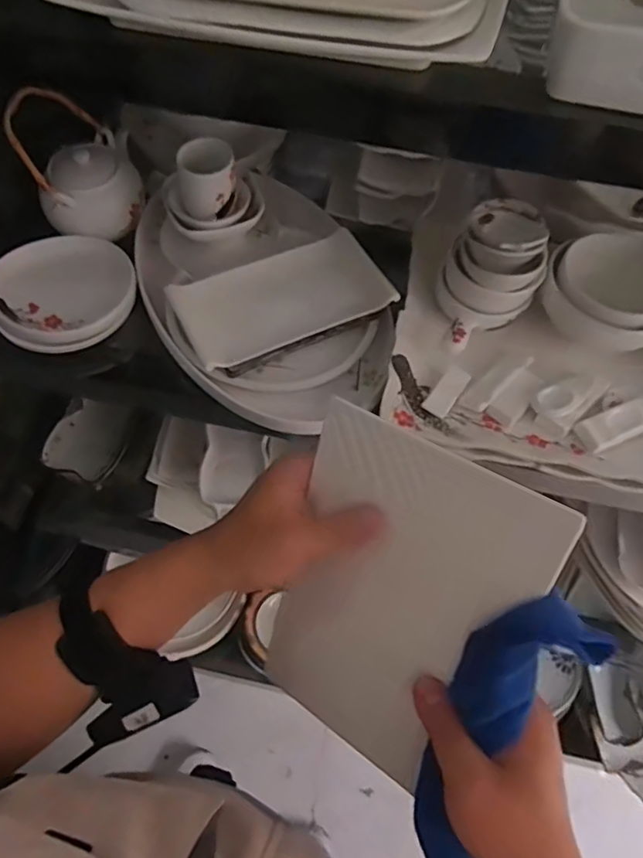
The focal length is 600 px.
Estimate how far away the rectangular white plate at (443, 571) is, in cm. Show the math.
Edge pixels: (463, 458), (333, 731)
Actual size ≈ 20.5 cm
Apparent size = √((463 − 333)² + (731 − 458)²) = 302 px
Depth = focal length × actual size ÷ apparent size = 600 × 20.5 ÷ 302 = 40.7 cm
